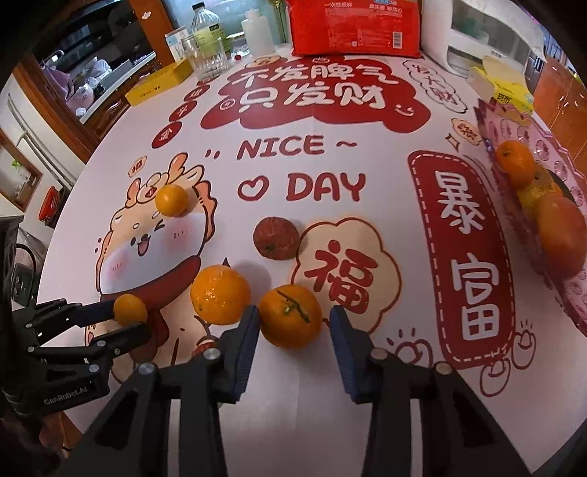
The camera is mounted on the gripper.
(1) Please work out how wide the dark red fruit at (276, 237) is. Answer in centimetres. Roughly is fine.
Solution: I'd estimate 3cm.
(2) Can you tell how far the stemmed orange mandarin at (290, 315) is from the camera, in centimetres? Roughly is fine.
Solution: It's roughly 12cm from the lens.
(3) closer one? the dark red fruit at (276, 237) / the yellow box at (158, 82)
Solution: It looks like the dark red fruit is nearer.
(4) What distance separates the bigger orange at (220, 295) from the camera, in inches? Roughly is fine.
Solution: 5in or so.
